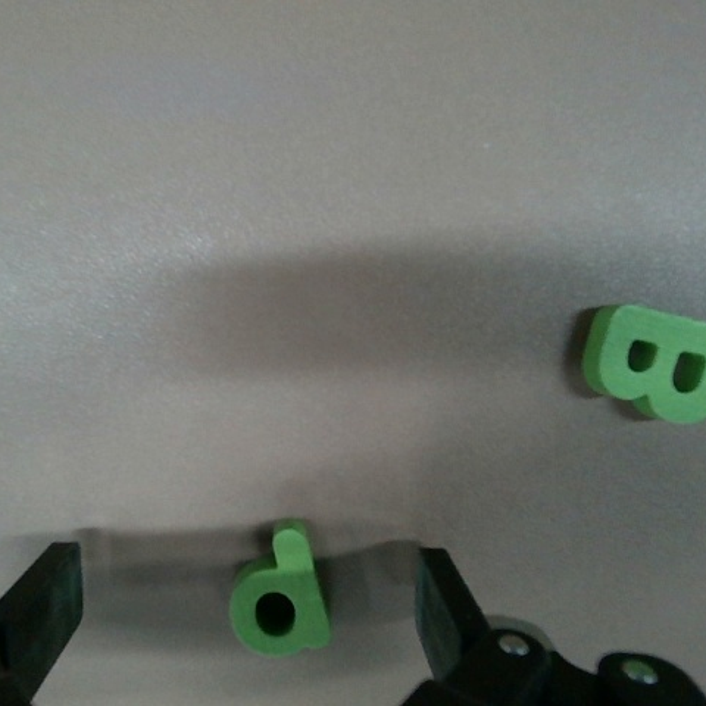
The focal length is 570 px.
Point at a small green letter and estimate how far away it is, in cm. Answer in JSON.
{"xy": [661, 361], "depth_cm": 13.4}
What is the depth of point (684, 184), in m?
0.137
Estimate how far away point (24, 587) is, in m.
0.125
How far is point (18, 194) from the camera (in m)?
0.141
